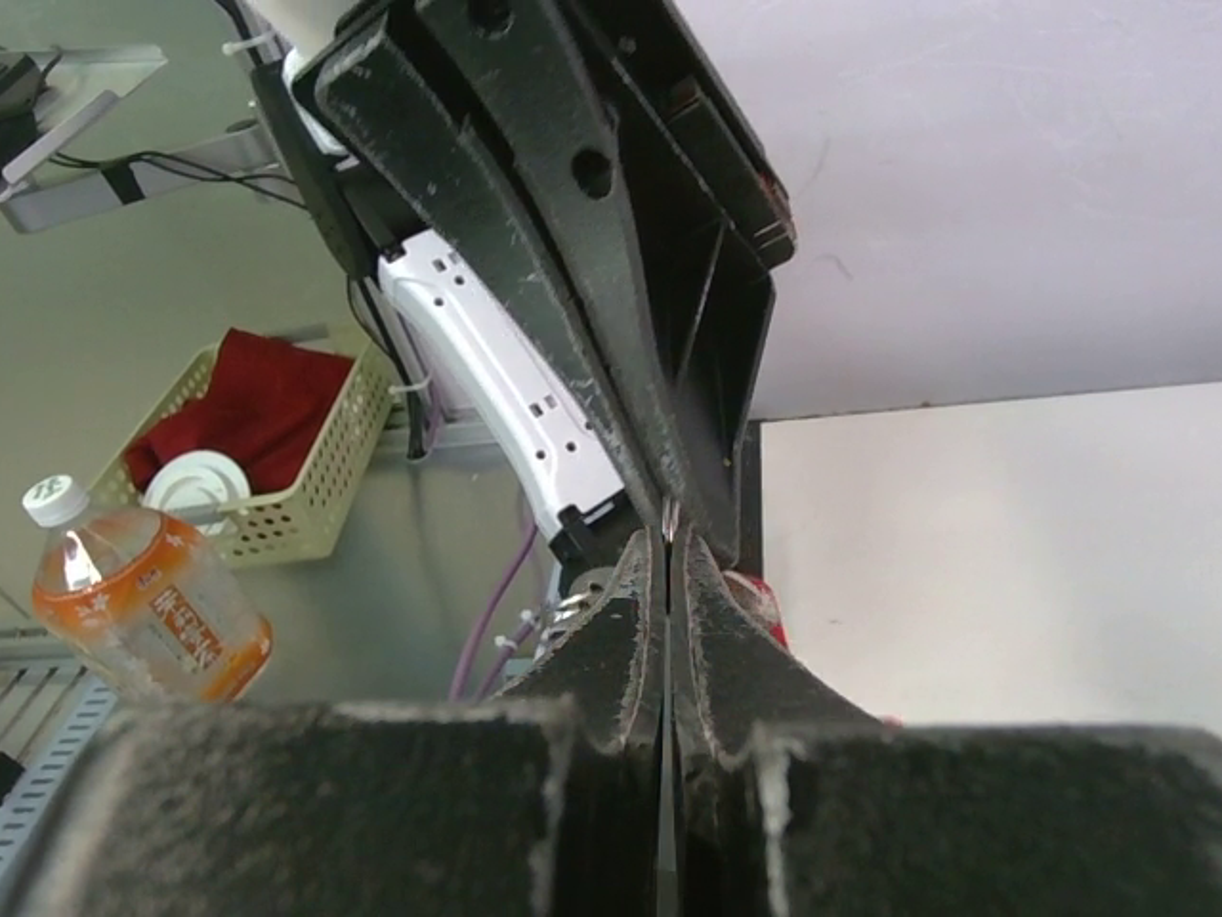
Distance from camera: which is greater, the basket @ column 279, row 526 or the bottle @ column 138, row 597? Tell me briefly.

The basket, by depth.

Looking at this picture, how long is the bottle @ column 138, row 597? [centimeters] Tell me briefly.

Best guess, 19.3cm.

